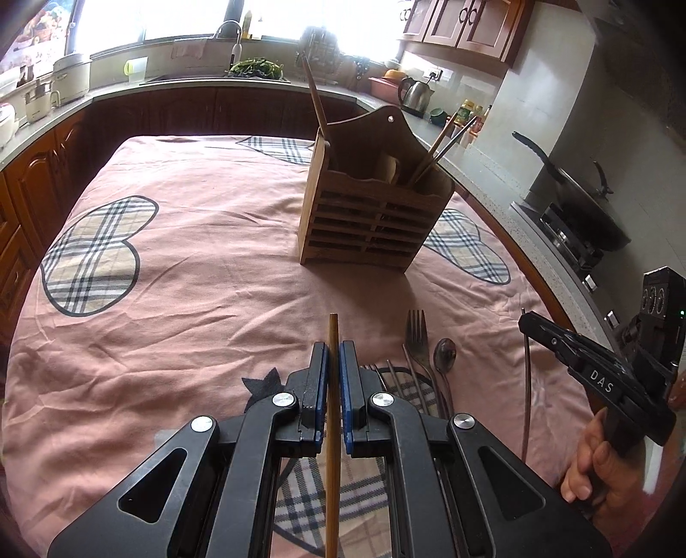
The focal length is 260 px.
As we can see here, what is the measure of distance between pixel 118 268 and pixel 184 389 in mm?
159

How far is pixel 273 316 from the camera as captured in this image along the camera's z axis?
9.56 inches

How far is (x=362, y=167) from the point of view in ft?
0.893

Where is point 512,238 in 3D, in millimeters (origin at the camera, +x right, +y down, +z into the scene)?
(419, -99, 499)

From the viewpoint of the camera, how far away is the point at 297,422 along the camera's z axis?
0.071 m

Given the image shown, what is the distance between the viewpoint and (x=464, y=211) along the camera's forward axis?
531 millimetres

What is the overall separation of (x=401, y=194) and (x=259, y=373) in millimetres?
213

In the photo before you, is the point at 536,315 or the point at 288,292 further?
the point at 288,292

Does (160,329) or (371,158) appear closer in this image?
(160,329)

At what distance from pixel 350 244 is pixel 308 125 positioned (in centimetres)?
121.7

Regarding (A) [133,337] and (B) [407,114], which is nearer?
(A) [133,337]

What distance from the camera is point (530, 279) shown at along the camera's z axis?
1.492ft

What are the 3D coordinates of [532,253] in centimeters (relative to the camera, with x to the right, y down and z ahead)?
(43.4, -6.2, 44.5)

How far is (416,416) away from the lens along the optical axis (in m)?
0.066

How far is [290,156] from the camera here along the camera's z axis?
493mm

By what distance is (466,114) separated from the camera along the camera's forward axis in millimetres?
1056

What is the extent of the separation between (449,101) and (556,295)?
1383 millimetres

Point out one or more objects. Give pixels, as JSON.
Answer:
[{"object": "wooden chopstick", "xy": [332, 412]}]
